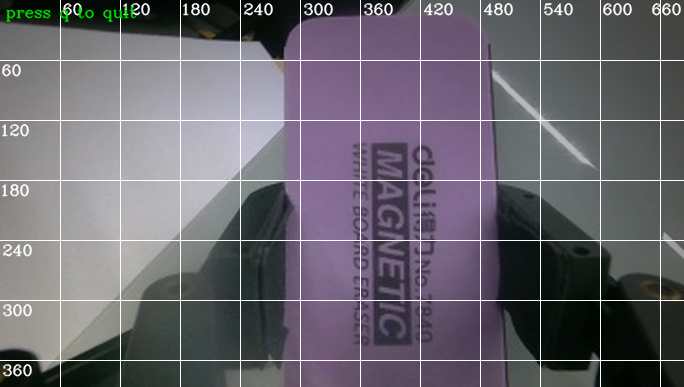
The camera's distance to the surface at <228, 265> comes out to 66 millimetres.
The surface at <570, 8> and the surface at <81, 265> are 283 millimetres apart.
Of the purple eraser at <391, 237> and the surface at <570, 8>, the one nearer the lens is the purple eraser at <391, 237>.
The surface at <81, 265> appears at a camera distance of 252 millimetres.
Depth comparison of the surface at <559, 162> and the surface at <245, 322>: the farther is the surface at <559, 162>.
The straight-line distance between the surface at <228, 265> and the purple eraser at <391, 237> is 32 millimetres.
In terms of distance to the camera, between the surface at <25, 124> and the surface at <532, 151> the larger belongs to the surface at <25, 124>.
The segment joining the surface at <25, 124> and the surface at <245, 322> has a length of 310 millimetres.
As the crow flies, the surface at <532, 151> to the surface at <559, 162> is 8 millimetres.
